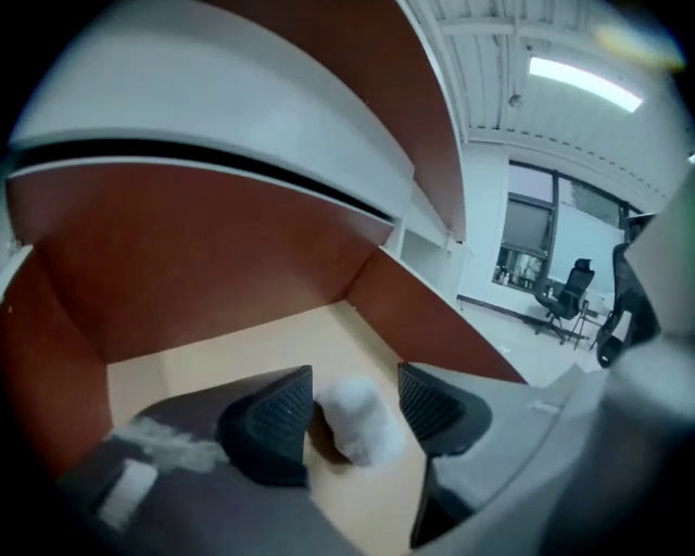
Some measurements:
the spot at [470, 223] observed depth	2.0m
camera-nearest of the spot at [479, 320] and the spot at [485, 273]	The spot at [479, 320]
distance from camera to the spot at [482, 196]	1.8m
